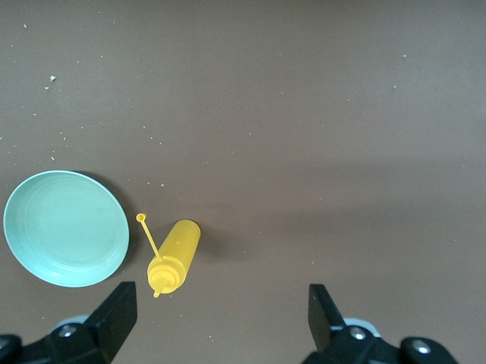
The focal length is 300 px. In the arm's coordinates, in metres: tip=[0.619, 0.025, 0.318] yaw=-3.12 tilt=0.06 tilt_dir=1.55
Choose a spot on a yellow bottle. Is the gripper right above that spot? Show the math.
Yellow bottle: at (168, 269)
Going straight down, the gripper lands at: (236, 184)
Offset right in the image: about -0.080 m
Offset up in the image: about -0.073 m
Image right, in the arm's axes = (cos(yaw), sin(yaw)) = (cos(-3.12), sin(-3.12)) = (-1.000, -0.022)
Image up, in the arm's axes = (-sin(yaw), cos(yaw)) = (0.022, -1.000)
Move = offset right * image right + offset up * image up = -0.080 * (-1.000, -0.022) + (-0.073) * (0.022, -1.000) = (0.078, 0.075) m
Target = tip + move = (0.619, 0.025) + (0.078, 0.075) = (0.697, 0.100) m
Distance to move = sqrt(0.078^2 + 0.075^2) = 0.108 m
Lined up (within 0.02 m)? 0.108 >= 0.02, so no
